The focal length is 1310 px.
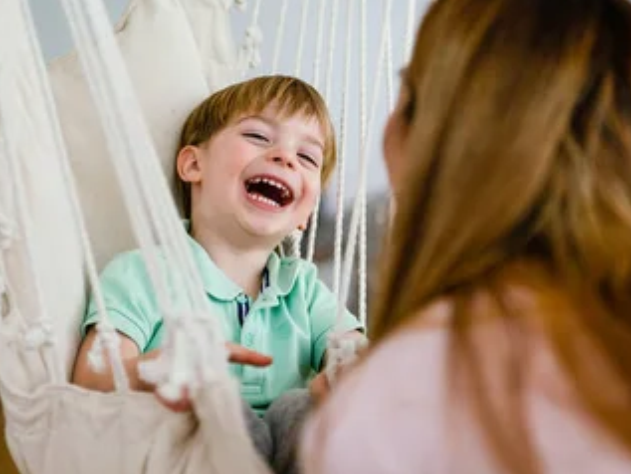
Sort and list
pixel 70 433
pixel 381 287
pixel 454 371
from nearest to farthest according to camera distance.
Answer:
pixel 454 371
pixel 381 287
pixel 70 433

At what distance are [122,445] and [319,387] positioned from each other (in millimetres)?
200

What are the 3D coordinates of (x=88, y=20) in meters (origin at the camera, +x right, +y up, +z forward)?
(-0.16, 0.15, 0.94)

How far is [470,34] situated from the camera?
28.3 inches

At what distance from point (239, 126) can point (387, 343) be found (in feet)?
1.99

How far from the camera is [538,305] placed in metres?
0.64

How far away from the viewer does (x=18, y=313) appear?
102 centimetres

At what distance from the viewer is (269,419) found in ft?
3.23

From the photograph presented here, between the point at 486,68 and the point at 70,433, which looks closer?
the point at 486,68

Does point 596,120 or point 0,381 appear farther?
point 0,381

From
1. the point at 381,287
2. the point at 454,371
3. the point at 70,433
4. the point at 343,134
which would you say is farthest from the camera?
the point at 343,134

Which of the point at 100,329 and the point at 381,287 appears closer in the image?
the point at 381,287

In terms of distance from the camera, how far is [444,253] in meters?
0.70

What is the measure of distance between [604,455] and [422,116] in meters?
0.22

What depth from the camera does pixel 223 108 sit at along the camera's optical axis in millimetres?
1255

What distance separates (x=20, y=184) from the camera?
1.06 meters

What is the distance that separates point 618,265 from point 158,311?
1.98ft

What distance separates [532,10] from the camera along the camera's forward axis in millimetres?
715

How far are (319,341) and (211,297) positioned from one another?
122 millimetres

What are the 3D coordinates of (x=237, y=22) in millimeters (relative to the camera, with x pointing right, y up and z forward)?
(-277, 766, 4745)

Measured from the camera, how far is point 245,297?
1.27 m

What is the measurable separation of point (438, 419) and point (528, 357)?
5cm

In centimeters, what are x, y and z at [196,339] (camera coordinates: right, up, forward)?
(-7, -6, 82)
